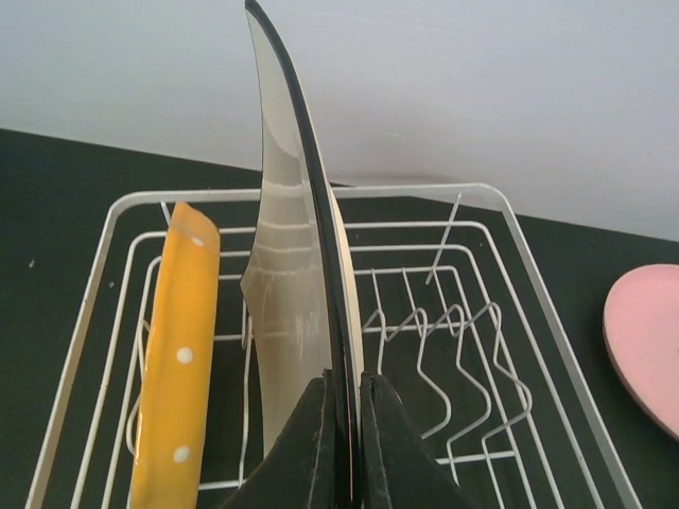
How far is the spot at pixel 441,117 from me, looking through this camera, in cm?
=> Roughly 40.6 cm.
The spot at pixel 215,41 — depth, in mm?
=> Roughly 384 mm.
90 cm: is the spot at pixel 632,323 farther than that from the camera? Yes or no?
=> No.
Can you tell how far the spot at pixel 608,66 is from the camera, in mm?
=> Roughly 344 mm.
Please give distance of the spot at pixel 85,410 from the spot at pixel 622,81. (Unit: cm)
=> Roughly 52.0 cm.
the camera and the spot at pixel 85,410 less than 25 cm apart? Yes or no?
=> No.
